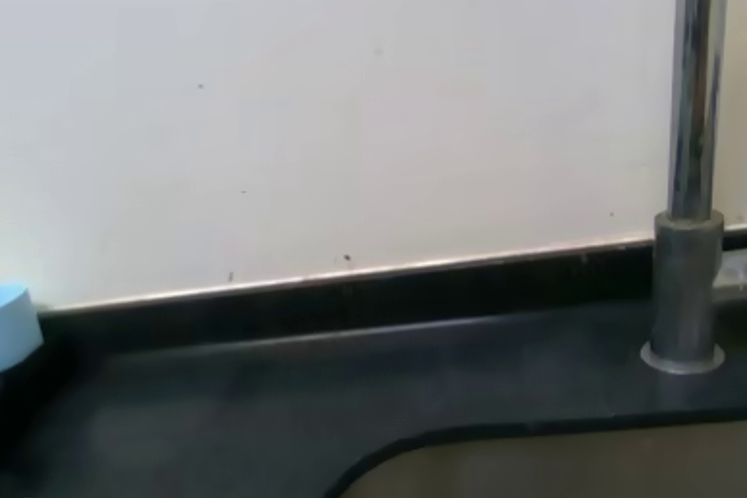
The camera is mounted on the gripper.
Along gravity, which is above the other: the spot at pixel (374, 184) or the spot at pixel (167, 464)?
It's the spot at pixel (374, 184).
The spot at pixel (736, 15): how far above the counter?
Its height is 7.3 inches.
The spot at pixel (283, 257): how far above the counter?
It's 2.6 inches up.
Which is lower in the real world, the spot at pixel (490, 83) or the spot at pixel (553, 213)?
The spot at pixel (553, 213) is lower.
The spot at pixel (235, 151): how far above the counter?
It's 6.1 inches up.
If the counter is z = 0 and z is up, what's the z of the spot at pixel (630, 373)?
It's 0.0 inches up.
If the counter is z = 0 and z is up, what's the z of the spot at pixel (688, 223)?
It's 3.7 inches up.
